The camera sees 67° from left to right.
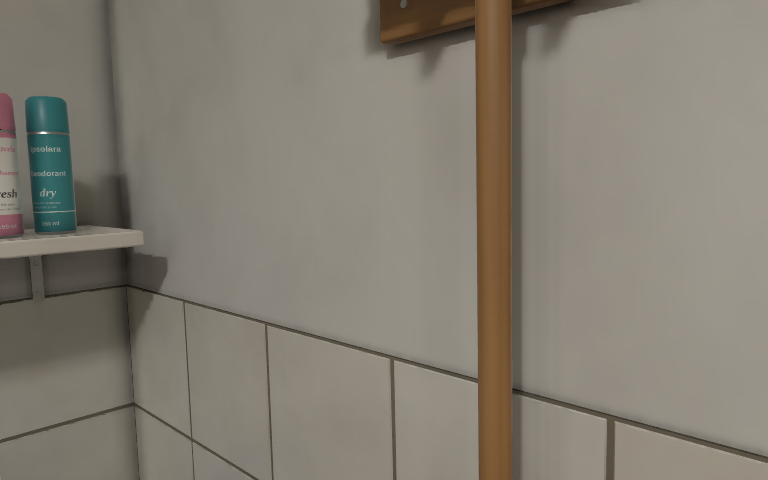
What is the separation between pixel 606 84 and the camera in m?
0.37

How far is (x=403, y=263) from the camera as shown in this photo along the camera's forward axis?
0.51 meters

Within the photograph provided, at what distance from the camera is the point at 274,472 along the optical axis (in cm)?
67.8

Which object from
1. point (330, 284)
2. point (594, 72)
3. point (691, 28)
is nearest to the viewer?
point (691, 28)

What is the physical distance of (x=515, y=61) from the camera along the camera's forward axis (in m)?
0.41

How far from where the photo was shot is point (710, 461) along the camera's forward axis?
34.1 cm

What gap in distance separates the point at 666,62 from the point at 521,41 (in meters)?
0.10

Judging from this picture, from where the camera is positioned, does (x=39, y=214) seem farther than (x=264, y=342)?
Yes

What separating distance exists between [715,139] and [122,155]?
843 mm

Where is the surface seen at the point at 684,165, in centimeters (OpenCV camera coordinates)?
(17.5, -4.3, 34.1)

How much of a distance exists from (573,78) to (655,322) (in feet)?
0.54

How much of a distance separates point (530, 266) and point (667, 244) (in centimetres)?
9.6

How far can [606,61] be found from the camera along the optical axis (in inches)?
14.47

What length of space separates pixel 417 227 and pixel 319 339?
0.18 m

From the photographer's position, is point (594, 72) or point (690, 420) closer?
point (690, 420)

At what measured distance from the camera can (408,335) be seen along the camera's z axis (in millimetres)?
511

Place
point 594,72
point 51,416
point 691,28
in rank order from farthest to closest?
1. point 51,416
2. point 594,72
3. point 691,28

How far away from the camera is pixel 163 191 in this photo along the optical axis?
82.7 centimetres

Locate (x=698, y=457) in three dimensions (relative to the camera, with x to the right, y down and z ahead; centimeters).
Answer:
(18.6, 12.9, 34.6)

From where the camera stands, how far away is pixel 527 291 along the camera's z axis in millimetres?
423

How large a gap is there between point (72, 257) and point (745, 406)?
884mm

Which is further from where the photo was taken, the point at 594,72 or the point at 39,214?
the point at 39,214

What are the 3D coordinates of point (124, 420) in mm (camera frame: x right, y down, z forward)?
(-425, 295, 957)
